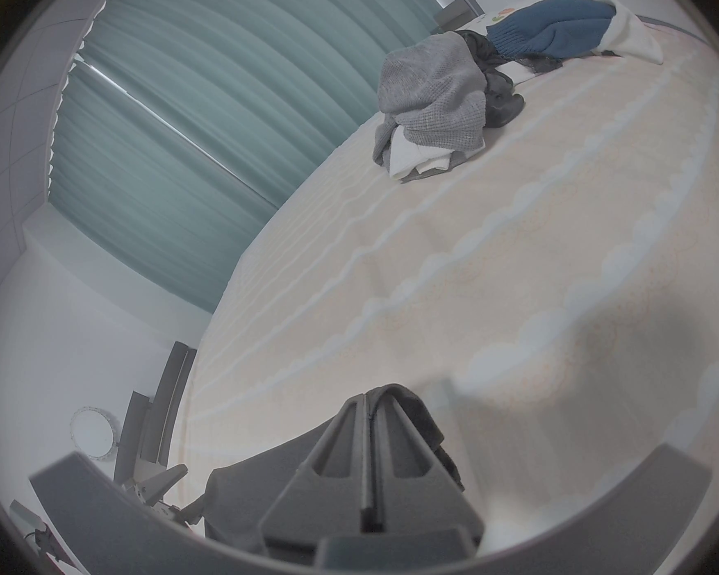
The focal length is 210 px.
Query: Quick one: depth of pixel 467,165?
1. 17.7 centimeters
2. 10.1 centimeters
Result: 1. 17.7 centimeters
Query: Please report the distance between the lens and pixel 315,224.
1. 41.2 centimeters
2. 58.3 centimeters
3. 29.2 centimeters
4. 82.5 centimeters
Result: 1. 41.2 centimeters
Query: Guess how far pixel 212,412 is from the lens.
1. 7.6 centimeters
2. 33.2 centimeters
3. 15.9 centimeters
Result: 2. 33.2 centimeters
